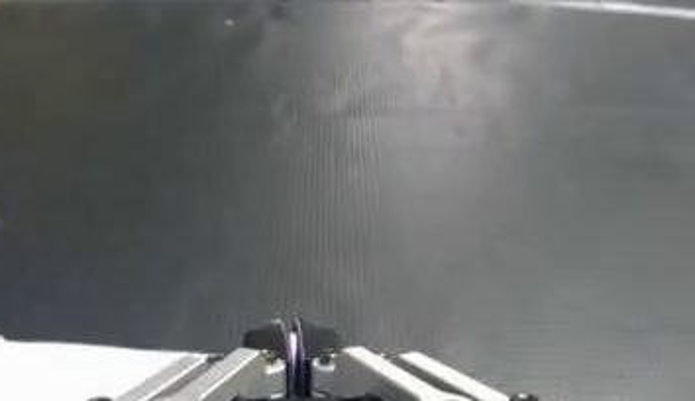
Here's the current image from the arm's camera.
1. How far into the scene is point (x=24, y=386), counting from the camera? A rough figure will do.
approx. 276 mm
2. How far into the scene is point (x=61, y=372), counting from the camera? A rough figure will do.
approx. 282 mm
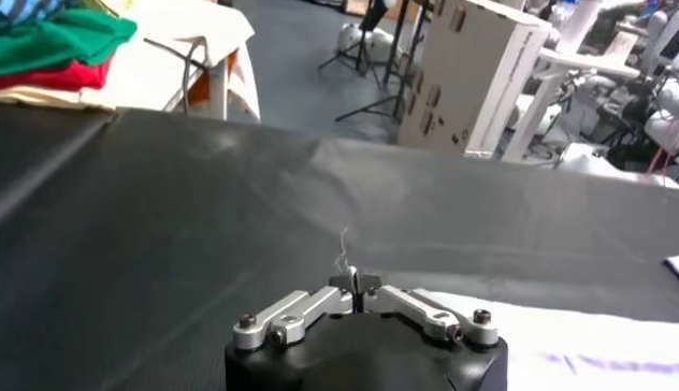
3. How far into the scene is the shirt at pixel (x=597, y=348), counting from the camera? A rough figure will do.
approx. 263 mm
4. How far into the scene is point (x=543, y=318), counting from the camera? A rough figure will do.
approx. 280 mm
